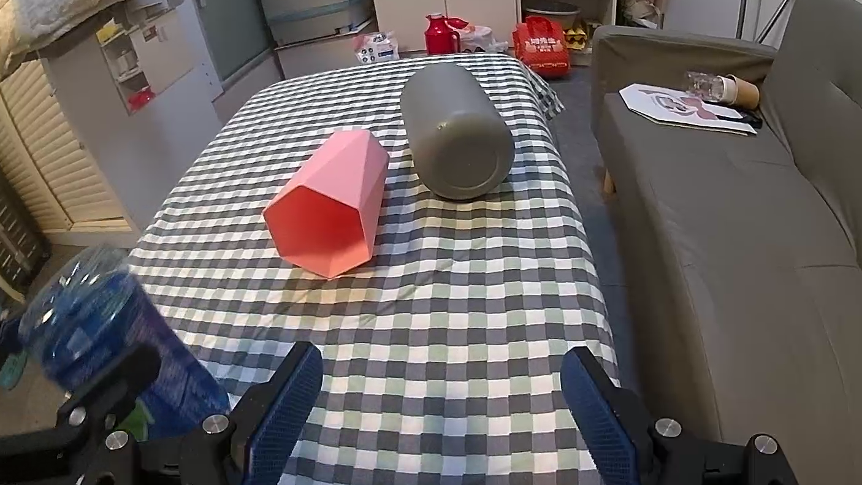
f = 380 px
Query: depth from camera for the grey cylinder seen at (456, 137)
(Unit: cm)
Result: 22.6 cm
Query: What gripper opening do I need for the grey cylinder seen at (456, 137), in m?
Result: 0.064 m
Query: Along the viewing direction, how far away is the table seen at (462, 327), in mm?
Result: 195 mm
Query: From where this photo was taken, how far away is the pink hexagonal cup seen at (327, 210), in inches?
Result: 7.8 in
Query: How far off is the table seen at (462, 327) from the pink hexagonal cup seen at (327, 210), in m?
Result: 0.095 m
